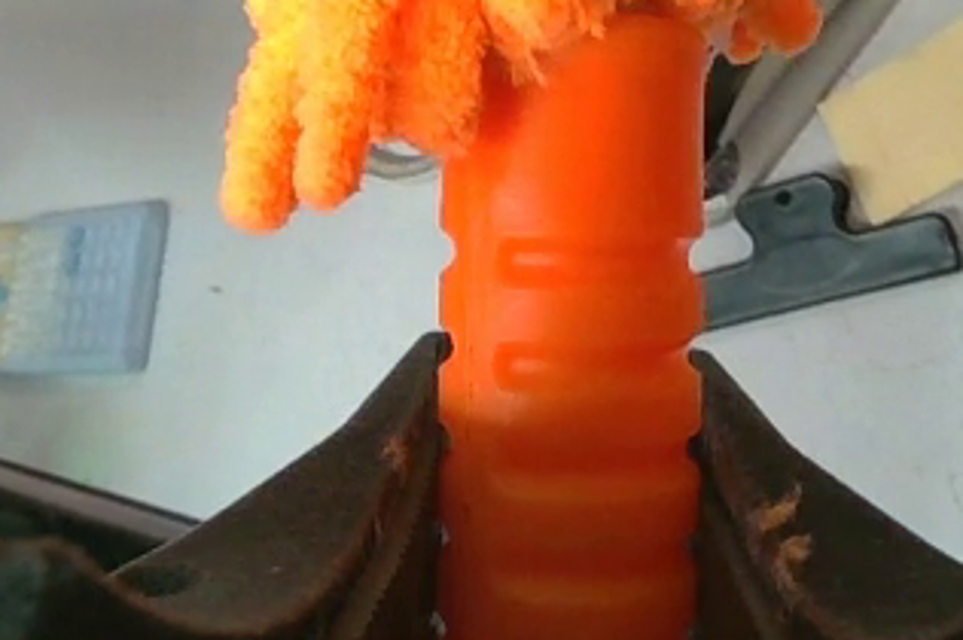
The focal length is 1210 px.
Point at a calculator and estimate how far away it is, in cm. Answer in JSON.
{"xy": [47, 294], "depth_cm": 59.0}
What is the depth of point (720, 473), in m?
0.10
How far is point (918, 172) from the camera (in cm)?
40.7
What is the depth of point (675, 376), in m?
0.11
